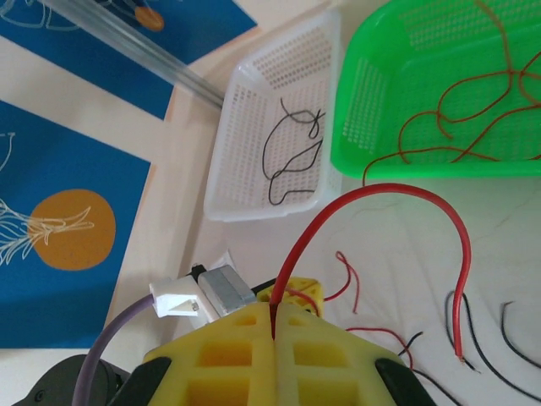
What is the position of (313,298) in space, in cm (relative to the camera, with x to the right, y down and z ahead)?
(3.7, 8.0, 28.0)

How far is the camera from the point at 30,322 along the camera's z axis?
0.59 m

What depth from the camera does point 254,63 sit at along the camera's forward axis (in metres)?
0.67

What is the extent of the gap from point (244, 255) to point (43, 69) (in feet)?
1.70

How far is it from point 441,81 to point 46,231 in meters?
0.72

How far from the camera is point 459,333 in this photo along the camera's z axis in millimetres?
368

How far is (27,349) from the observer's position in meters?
0.59

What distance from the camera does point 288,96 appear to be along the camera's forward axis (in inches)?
27.30

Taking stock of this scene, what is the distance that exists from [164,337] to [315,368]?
0.81 metres

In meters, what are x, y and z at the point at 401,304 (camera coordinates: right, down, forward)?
(0.170, 0.129, 0.424)

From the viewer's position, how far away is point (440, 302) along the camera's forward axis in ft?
1.29

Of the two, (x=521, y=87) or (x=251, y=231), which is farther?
(x=251, y=231)

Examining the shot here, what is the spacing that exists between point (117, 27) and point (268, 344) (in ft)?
2.65

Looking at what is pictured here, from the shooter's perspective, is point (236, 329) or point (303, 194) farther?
point (303, 194)

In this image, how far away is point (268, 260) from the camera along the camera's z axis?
60.2cm

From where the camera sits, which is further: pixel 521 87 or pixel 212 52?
pixel 212 52

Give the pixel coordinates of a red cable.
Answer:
[382, 189]

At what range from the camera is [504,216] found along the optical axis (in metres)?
0.38
